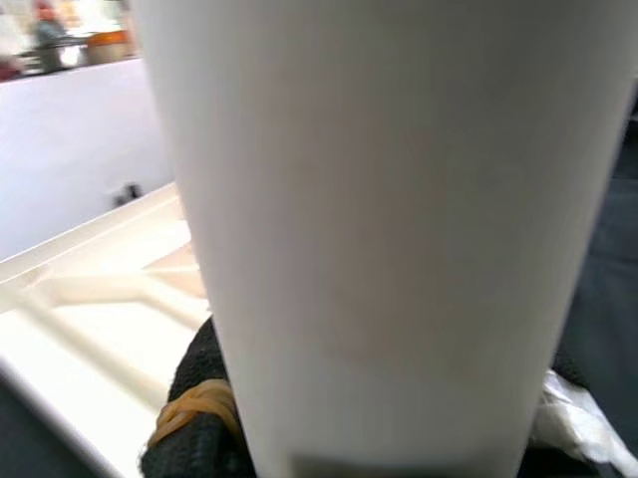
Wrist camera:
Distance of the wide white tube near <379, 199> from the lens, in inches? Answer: Approximately 2.1 in.
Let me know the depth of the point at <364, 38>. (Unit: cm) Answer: Approximately 5.0 cm.
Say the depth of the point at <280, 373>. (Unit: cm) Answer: Approximately 6.7 cm.
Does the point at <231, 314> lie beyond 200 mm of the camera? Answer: Nope.
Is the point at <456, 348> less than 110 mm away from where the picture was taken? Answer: Yep.
